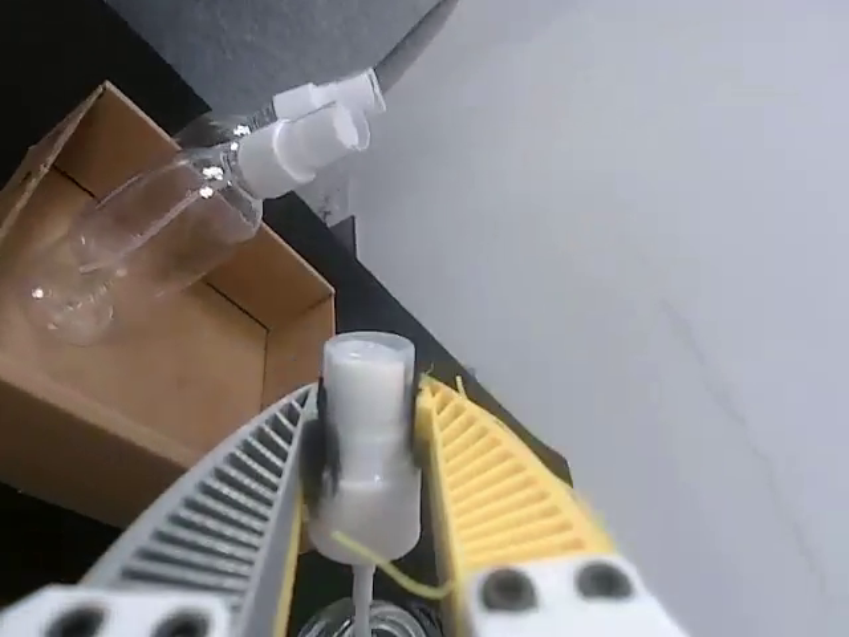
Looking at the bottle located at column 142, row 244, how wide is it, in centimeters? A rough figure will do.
That'd be about 4cm.

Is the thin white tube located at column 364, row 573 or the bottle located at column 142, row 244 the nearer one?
The thin white tube is closer to the camera.

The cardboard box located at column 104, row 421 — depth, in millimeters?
181mm.

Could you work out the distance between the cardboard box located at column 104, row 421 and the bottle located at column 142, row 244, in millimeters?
roughly 96mm

